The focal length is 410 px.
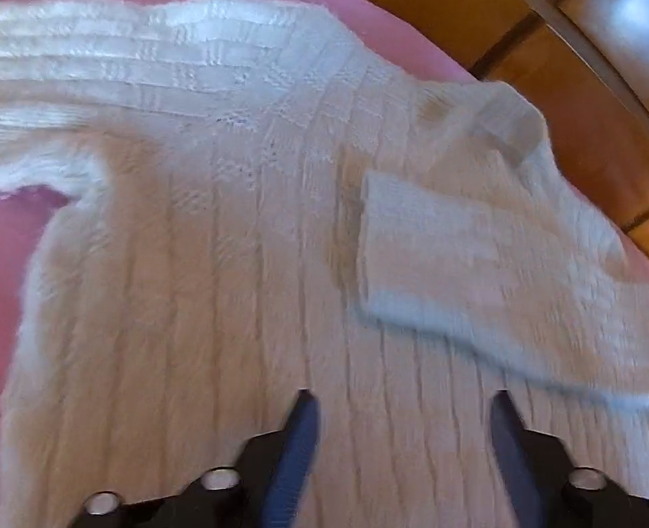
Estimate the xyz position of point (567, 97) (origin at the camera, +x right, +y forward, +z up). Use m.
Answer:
(0.261, 0.379, 0.195)

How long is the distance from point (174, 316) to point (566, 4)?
427 millimetres

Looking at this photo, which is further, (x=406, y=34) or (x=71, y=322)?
(x=406, y=34)

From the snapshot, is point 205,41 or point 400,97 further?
point 400,97

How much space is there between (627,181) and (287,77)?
0.489 meters

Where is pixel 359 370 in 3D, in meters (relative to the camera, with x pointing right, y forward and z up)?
(0.012, 0.147, -0.039)

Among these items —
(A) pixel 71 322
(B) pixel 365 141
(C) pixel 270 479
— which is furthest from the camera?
(B) pixel 365 141

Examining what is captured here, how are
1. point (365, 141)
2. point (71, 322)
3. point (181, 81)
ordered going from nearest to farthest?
point (71, 322), point (181, 81), point (365, 141)

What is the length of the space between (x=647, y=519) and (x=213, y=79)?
0.226 metres

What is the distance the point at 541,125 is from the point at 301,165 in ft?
0.666

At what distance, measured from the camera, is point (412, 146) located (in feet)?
0.744

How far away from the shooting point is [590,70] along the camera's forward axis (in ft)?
1.132

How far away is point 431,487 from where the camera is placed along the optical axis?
132 millimetres

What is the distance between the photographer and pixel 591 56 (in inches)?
13.08

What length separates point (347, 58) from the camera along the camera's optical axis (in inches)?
9.03

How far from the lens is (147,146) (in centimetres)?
15.6

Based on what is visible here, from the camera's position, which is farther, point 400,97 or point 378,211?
point 400,97

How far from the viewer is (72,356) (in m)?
0.104

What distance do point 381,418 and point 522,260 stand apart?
13.4 centimetres

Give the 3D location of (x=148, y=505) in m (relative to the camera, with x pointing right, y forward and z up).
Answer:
(-0.041, 0.072, -0.050)

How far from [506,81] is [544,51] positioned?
55 millimetres

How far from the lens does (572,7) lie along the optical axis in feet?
0.979

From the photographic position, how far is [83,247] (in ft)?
0.402
